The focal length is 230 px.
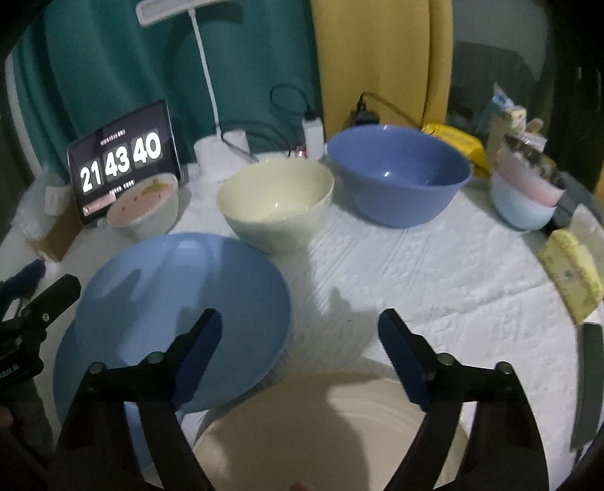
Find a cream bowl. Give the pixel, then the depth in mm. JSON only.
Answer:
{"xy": [275, 204], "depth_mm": 289}

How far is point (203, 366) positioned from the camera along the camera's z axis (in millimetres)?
81

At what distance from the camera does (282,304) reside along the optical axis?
7.13 inches

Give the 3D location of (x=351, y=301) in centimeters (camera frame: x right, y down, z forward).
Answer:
(4.7, 4.9, 19.9)

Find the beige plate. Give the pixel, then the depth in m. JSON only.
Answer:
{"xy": [321, 426], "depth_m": 0.124}

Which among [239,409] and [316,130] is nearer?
[239,409]

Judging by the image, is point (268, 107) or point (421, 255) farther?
point (268, 107)

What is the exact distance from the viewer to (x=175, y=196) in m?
0.274

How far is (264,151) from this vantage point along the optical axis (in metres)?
0.416

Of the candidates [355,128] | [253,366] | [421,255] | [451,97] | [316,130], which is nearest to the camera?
[253,366]

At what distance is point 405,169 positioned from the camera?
0.287m

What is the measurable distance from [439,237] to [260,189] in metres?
0.222

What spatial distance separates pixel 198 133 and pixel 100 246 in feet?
0.915

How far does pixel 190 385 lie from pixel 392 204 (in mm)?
206

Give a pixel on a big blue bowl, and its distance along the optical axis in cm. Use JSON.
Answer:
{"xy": [396, 174], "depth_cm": 29.5}

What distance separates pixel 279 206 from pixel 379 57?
28.3 centimetres

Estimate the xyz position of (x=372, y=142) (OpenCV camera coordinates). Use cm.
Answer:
(9.8, -14.0, 27.8)

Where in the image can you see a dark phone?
(589, 382)

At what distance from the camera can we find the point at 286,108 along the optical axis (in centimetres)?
35.8

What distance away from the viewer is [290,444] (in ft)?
0.380

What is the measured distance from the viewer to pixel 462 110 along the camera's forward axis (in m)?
0.499

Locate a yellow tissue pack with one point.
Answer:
(573, 275)
